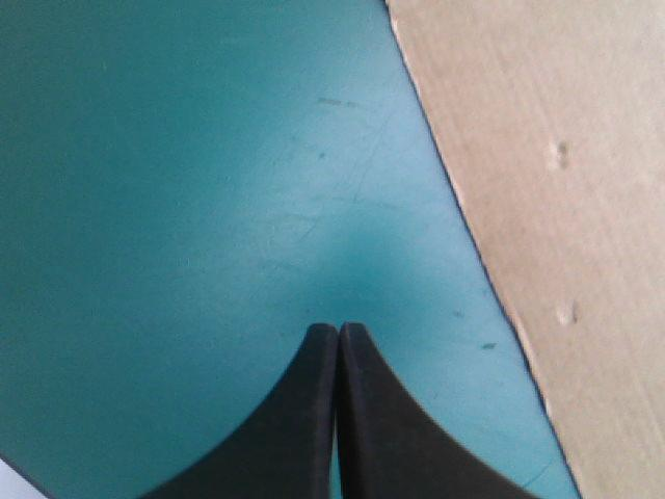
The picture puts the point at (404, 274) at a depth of 21.9 cm.
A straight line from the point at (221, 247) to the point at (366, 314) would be 6.9 cm long.
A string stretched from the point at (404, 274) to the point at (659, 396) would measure 11.6 cm.
